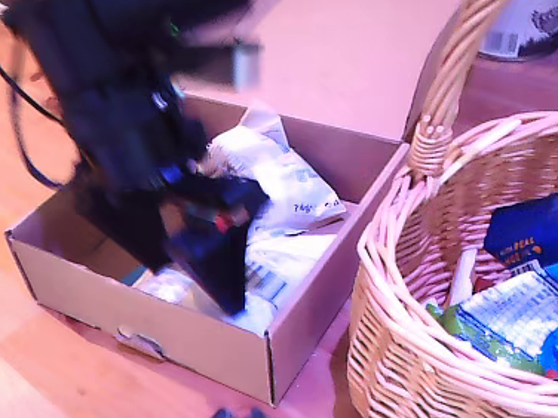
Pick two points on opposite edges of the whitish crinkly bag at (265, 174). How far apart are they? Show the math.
Actual size ≈ 9.9 cm
Edge pixels: (229, 130), (309, 228)
Size in the image = √((309 - 229)² + (228 - 130)²) = 127 px
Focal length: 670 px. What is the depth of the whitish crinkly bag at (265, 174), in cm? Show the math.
Depth = focal length · actual size / size in the image = 670 · 9.9 / 127 = 52.2 cm
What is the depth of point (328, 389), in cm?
40.5
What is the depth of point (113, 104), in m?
0.345
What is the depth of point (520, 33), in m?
0.648
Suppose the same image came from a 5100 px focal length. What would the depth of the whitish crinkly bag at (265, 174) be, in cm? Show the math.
Depth = focal length · actual size / size in the image = 5100 · 9.9 / 127 = 397.6 cm
